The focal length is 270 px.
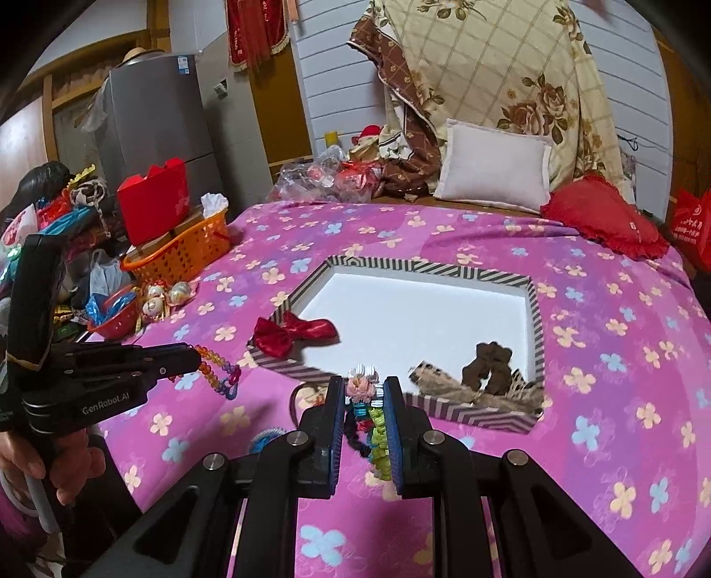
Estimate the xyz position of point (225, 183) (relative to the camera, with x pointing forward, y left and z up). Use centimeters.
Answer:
(160.0, 92.2, 92.6)

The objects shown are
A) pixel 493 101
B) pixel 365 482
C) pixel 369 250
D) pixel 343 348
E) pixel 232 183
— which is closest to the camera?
pixel 365 482

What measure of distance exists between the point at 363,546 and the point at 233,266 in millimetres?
606

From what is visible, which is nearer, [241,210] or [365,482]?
[365,482]

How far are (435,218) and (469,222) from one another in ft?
0.29

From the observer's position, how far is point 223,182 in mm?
1595

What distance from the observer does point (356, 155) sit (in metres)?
1.00

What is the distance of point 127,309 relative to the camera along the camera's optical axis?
42.6cm

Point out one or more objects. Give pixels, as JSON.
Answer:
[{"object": "multicolour bracelet", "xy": [376, 427]}]

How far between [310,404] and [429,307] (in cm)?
20.6

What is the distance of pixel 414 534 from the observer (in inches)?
6.39

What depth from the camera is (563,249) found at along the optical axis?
456 mm

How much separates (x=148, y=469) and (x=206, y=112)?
2.08m

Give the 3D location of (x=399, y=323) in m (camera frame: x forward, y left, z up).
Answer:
(0.356, -0.055, -0.009)

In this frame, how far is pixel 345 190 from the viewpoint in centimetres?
92.5

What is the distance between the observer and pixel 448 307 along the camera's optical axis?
36.5 cm

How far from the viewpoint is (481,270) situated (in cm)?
36.3
